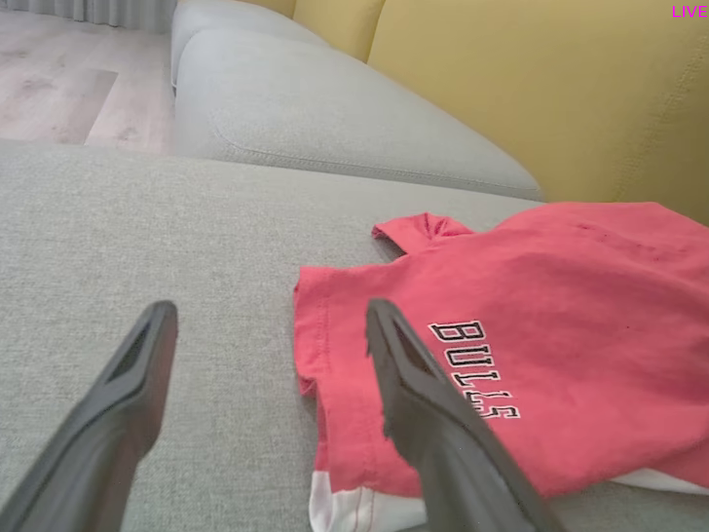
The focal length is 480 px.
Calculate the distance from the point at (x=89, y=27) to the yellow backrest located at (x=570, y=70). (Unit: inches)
It comes to 120 inches.
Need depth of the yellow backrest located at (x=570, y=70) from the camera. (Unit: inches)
34 inches.
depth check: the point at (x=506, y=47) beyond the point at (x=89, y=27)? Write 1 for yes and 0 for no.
0
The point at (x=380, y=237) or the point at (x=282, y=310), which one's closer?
The point at (x=282, y=310) is nearer.
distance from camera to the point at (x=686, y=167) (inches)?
The depth is 30 inches.
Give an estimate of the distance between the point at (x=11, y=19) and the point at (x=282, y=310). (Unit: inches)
About 133 inches apart.
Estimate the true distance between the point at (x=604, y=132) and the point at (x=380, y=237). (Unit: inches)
It's about 24 inches.
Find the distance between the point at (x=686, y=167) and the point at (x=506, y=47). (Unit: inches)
About 17 inches.
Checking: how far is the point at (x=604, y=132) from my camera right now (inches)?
I'd say 31 inches.
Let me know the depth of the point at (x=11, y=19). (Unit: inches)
Approximately 99 inches.
